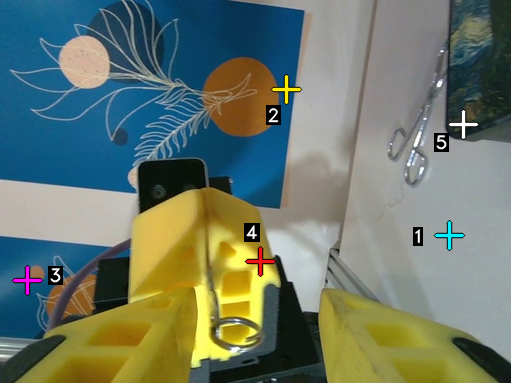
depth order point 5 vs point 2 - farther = Point 2.
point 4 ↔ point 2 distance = 60.9cm.
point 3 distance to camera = 68.6cm.
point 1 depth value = 33.0cm.
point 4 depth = 10.3cm.
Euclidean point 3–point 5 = 83.6cm.
